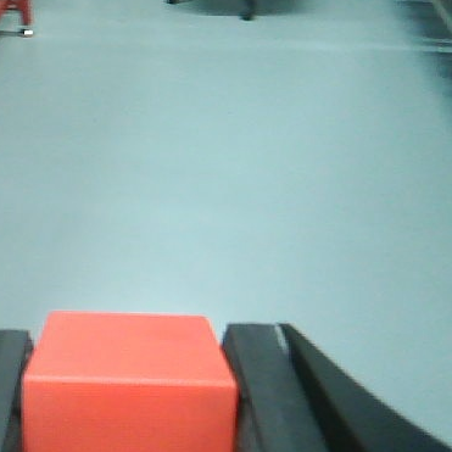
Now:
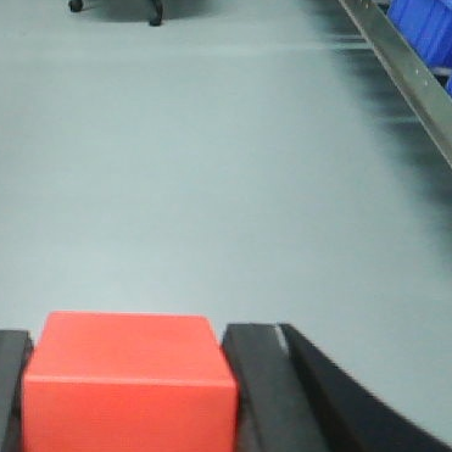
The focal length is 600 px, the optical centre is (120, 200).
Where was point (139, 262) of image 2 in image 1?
[214, 225]
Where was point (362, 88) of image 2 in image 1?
[449, 89]
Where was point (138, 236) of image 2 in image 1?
[215, 204]
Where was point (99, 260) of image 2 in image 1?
[177, 220]
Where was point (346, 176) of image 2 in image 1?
[424, 167]
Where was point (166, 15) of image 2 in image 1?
[258, 11]
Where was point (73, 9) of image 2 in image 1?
[170, 1]
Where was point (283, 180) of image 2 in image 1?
[360, 167]
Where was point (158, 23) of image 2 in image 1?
[250, 18]
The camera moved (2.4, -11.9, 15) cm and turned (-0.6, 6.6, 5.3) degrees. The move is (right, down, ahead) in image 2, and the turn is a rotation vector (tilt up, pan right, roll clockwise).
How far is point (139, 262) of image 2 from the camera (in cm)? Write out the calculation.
Same point in image 1: (214, 225)
Lens distortion: small
With the camera's turn undone = (214, 225) rotated by (0.6, -6.6, -5.3) degrees = (146, 213)
Parallax in y = 213 - 262 = -49 px
Pixels from centre = 213 - 200 = 13 px
Depth = (focal length · move down - pixels from centre · move ahead) / parallax = (600 · (-11.9) - 13 · 15) / (-49) = (-7140 - 195) / (-49) = -7335 / (-49) = 149.7 cm
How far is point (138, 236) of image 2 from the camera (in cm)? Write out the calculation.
Same point in image 1: (215, 204)
Lens distortion: small
With the camera's turn undone = (215, 204) rotated by (0.6, -6.6, -5.3) degrees = (145, 192)
Parallax in y = 192 - 236 = -44 px
Pixels from centre = 192 - 200 = -8 px
Depth = (focal length · move down - pixels from centre · move ahead) / parallax = (600 · (-11.9) - (-8) · 15) / (-44) = (-7140 - (-120)) / (-44) = -7020 / (-44) = 159.5 cm
